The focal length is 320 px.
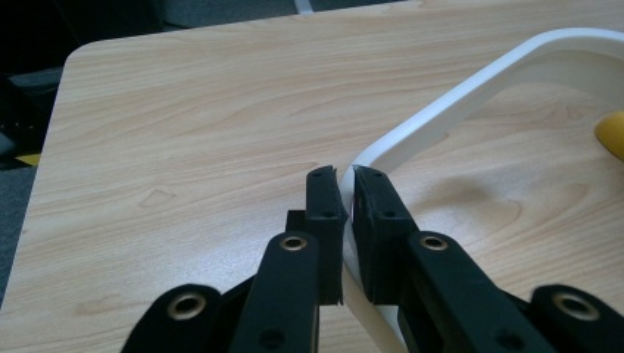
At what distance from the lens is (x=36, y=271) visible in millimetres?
172

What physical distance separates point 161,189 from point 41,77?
4.109 feet

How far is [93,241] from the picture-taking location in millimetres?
181

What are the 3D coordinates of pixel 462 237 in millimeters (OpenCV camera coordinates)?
(88, 35, 186)

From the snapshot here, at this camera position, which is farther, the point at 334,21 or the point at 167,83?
the point at 334,21

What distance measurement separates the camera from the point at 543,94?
0.828 ft

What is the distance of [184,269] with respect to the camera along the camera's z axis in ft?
0.570

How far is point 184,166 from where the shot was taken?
211 mm

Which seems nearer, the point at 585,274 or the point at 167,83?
the point at 585,274

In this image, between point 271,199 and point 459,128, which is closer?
point 271,199

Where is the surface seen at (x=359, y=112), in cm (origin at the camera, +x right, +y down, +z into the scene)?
(3.5, -4.9, 24.0)

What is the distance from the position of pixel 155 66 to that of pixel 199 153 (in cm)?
10.5

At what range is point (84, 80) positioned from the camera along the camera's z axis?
25.4cm

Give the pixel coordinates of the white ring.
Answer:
(471,91)

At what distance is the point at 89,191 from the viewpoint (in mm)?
199

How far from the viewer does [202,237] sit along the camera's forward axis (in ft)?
0.604

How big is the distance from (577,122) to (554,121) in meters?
0.017

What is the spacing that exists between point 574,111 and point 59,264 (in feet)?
1.182
